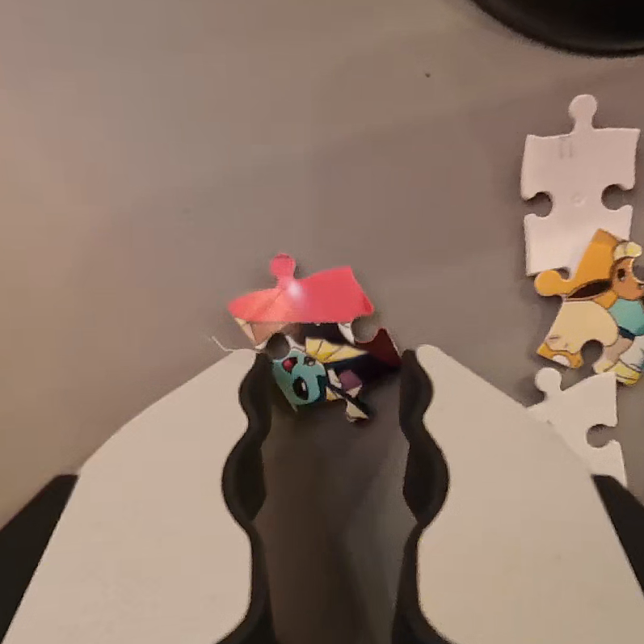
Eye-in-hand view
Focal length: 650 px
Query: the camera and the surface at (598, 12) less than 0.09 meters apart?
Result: Nope
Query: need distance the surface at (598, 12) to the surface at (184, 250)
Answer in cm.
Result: They're about 10.3 centimeters apart.
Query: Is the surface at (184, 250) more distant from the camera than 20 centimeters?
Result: Nope
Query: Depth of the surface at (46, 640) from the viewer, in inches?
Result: The surface at (46, 640) sits about 2.6 inches away.
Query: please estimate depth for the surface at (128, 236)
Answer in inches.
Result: Somewhere near 5.9 inches.
